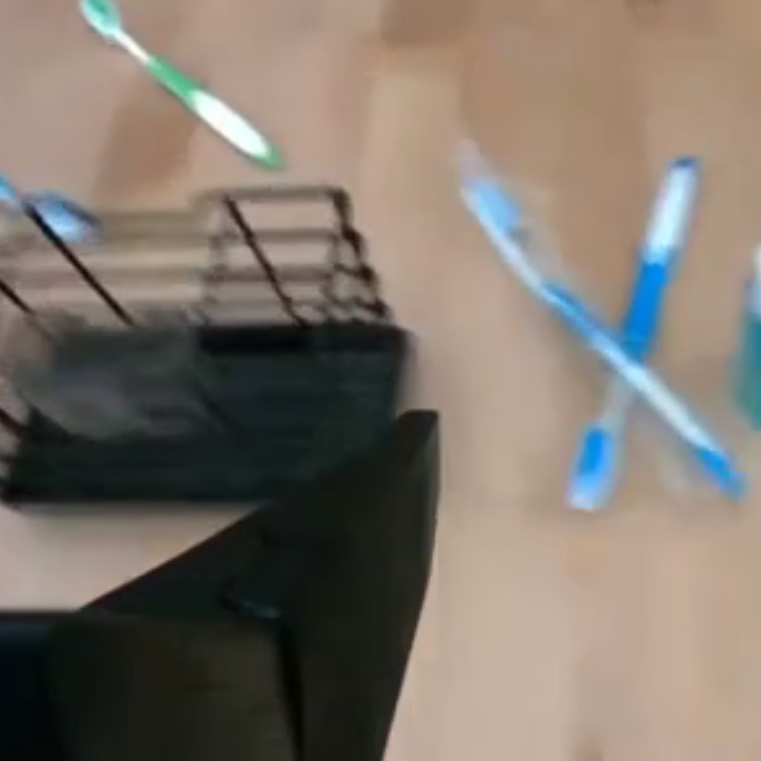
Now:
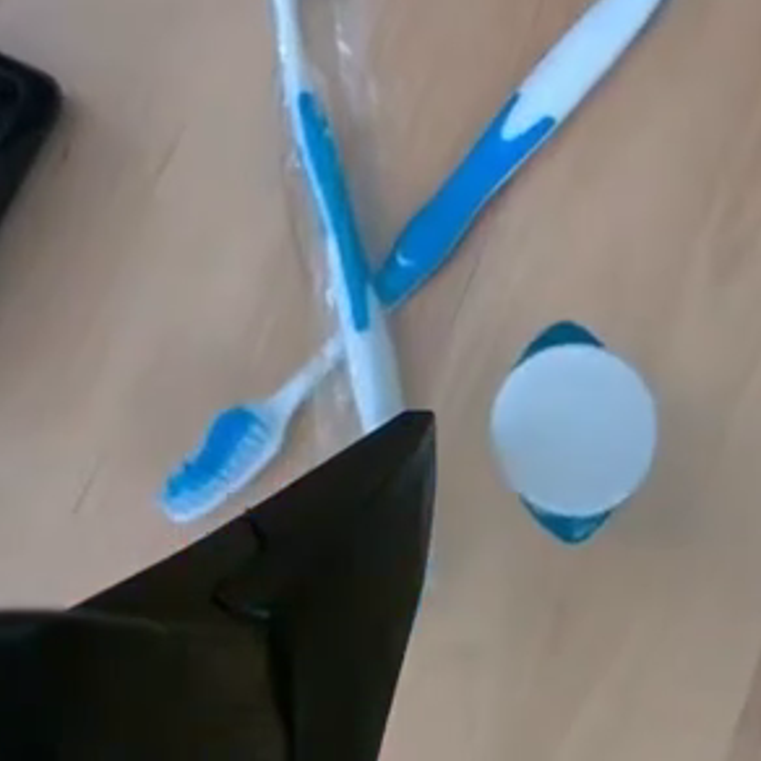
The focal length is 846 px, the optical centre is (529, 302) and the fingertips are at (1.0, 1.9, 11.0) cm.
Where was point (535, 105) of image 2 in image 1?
[662, 245]
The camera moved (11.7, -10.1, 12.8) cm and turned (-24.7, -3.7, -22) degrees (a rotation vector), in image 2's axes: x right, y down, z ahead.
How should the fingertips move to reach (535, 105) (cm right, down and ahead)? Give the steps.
Same point in image 1: (662, 245)
Lens distortion: small
With the camera's turn undone = (662, 245) rotated by (24.7, 3.7, 22) degrees = (827, -74)
Parallax in x = 827 − 535 = 292 px
Pixels from centre = 827 − 529 = 298 px
Depth = (focal length × move right − pixels from centre × move ahead) ÷ parallax = (846 × 11.7 − 298 × 12.8) ÷ 292 = (9898.2 − 3814.4) ÷ 292 = 6083.8 ÷ 292 = 20.8 cm
Right of the camera = (x − centre x) × depth ÷ focal length = (535 − 529) × 20.8 ÷ 846 = 0.1 cm
Down from the camera = (y − centre y) × depth ÷ focal length = (105 − 302) × 20.8 ÷ 846 = -4.8 cm
From the fingertips = (right, down, depth) − fingertips = (0.1, -4.8, 20.8) − (1.0, 1.9, 11.0) = (-0.9, -6.7, 9.8) cm
Between the fingers? no
